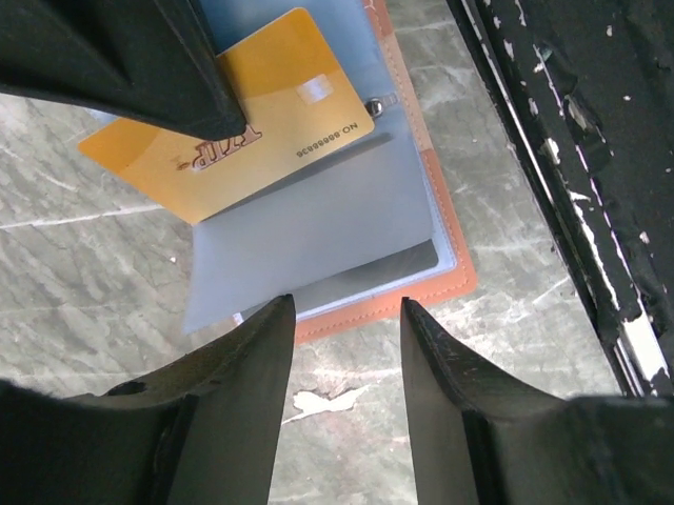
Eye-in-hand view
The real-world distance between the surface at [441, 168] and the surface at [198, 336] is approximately 131 mm.
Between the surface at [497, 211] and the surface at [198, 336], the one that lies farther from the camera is the surface at [198, 336].
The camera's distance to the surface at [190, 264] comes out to 202 mm.
